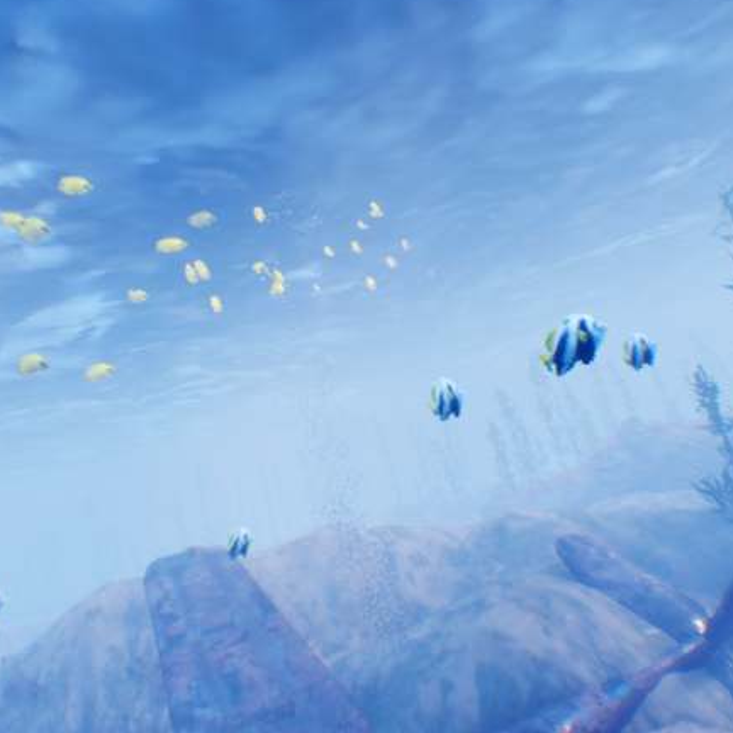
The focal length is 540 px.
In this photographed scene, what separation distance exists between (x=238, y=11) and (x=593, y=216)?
20.2m

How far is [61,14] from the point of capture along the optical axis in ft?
27.1

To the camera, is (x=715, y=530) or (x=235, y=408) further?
(x=235, y=408)

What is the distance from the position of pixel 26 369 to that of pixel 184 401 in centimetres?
3031

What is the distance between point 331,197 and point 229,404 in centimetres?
3448

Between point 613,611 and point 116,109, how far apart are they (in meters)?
12.9

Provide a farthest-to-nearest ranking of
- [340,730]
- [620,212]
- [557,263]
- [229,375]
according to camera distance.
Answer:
[229,375], [557,263], [620,212], [340,730]

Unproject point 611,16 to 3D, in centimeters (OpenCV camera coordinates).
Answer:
(552, -797, 1207)

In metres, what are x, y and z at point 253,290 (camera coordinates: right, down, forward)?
(-4.86, -3.29, 22.71)

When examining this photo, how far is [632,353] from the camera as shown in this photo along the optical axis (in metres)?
6.77

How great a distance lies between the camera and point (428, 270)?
26295 millimetres

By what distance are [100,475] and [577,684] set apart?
82099 mm

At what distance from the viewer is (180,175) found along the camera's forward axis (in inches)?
528

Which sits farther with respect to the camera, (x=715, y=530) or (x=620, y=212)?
(x=620, y=212)

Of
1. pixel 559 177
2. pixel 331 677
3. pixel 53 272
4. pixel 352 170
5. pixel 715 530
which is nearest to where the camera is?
pixel 331 677

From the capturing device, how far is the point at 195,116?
11.4 metres

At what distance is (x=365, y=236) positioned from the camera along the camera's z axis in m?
20.3

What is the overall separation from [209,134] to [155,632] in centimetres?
1034

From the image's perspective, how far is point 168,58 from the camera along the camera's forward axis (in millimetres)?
9723

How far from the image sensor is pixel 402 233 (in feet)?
68.8

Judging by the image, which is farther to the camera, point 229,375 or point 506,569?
point 229,375

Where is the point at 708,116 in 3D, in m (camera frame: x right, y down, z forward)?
(11.39, -8.45, 18.29)

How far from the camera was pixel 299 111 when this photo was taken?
12.3 metres
